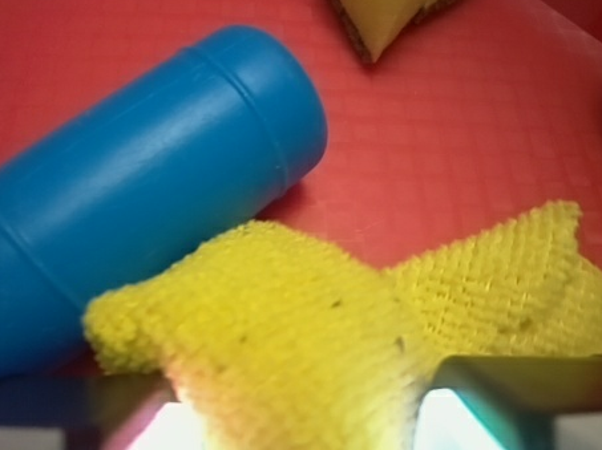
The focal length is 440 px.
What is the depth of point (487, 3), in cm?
13.8
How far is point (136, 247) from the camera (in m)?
0.068
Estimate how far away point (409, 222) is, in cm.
10.5
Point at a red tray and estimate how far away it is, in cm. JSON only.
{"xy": [489, 114], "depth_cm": 12.0}
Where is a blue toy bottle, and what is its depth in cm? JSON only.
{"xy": [180, 157], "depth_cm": 6.9}
